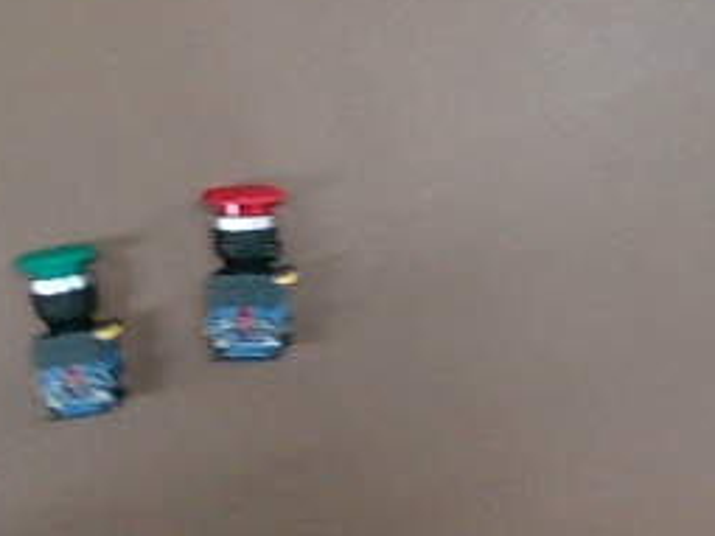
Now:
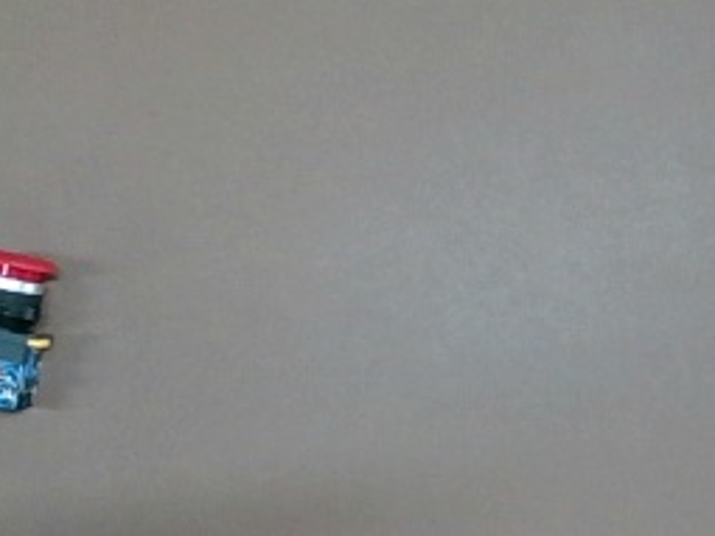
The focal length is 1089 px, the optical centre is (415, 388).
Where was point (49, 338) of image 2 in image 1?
[293, 270]
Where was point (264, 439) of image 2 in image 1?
[545, 325]
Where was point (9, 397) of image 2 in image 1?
[271, 343]
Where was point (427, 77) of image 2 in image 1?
out of view
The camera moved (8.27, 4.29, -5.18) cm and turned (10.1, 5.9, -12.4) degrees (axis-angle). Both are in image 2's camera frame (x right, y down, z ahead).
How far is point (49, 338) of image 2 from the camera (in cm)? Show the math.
In image 1: (293, 270)
Lens distortion: small
Without the rotation = (293, 270) rotated by (-10.1, -5.9, 12.4) degrees = (187, 425)
Parallax in x = 187 - 49 = 138 px
Pixels from centre = 187 - 415 = -228 px
Depth = (focal length * move right - pixels from centre * move ahead) / parallax = (1089 * 8.27 - (-228) * (-5.18)) / 138 = (9006.03 - 1181.04) / 138 = 7824.99 / 138 = 56.7 cm
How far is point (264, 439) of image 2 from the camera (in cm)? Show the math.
In image 1: (545, 325)
Lens distortion: small
Without the rotation = (545, 325) rotated by (-10.1, -5.9, 12.4) degrees = (423, 533)
Parallax in x = 423 - 264 = 159 px
Pixels from centre = 423 - 415 = 8 px
Depth = (focal length * move right - pixels from centre * move ahead) / parallax = (1089 * 8.27 - 8 * (-5.18)) / 159 = (9006.03 - (-41.44)) / 159 = 9047.47 / 159 = 56.9 cm
